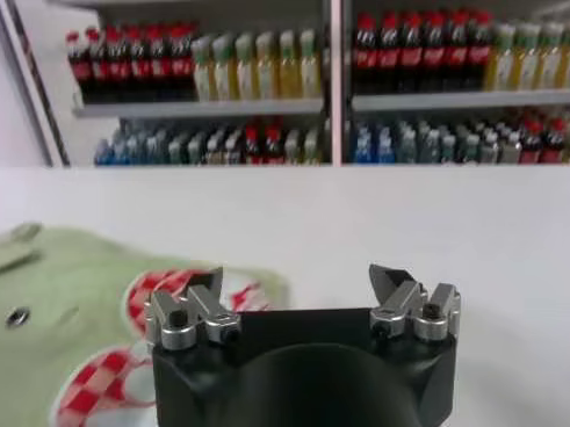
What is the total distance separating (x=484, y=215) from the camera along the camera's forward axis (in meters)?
0.386

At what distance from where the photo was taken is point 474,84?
1.238 metres

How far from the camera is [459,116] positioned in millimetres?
1471

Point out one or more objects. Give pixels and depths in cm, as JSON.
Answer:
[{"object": "shirt", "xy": [36, 315], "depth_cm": 30.1}]

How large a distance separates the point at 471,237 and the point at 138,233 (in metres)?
0.327

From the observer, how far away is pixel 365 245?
35.1 cm

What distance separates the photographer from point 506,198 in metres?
0.415

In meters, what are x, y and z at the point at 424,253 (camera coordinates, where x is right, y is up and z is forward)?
(0.123, -0.035, 0.333)

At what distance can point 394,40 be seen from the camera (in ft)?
3.973

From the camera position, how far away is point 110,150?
4.988 feet

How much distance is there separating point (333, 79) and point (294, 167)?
0.648m

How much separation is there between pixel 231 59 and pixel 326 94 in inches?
14.49

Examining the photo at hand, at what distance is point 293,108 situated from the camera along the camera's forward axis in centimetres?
130.3

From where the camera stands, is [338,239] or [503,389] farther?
[338,239]

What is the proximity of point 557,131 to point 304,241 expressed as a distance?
50.68 inches

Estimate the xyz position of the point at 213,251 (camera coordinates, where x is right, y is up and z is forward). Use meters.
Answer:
(-0.066, -0.035, 0.361)

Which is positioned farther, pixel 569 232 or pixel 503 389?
pixel 569 232

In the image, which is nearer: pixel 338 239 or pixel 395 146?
pixel 338 239
